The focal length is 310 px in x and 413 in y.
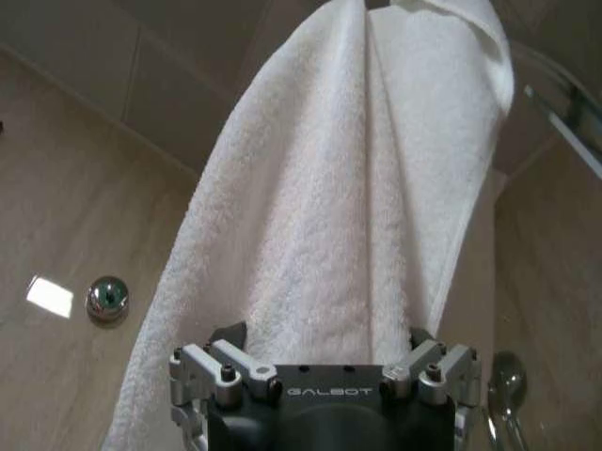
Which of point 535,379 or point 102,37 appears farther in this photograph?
point 102,37

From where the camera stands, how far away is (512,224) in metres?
0.96

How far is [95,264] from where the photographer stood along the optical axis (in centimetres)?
79.6

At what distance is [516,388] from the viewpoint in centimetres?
77.1

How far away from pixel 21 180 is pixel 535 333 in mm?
1379

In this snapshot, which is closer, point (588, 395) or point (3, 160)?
point (588, 395)

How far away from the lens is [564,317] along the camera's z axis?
0.76 meters

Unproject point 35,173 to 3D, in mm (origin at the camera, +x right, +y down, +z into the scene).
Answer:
(-725, -112, 818)

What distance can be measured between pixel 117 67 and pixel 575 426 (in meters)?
1.41

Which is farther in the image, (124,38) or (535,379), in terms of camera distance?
(124,38)

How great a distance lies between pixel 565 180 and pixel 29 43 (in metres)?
1.62

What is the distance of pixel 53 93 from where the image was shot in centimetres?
95.8

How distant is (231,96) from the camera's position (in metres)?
0.97

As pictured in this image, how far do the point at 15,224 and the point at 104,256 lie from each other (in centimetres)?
19.4

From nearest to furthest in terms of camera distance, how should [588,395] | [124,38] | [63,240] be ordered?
[588,395]
[63,240]
[124,38]

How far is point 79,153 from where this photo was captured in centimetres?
91.5

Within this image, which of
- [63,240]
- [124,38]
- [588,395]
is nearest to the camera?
[588,395]

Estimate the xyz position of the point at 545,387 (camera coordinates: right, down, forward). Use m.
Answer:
(0.588, 0.291, 0.739)

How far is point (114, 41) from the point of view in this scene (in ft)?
3.01

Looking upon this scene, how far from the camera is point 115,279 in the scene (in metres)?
0.78

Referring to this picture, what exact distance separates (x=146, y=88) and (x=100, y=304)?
53.4cm

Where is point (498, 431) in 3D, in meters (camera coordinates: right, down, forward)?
(0.493, 0.387, 0.769)

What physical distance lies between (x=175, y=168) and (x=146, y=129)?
0.13 meters
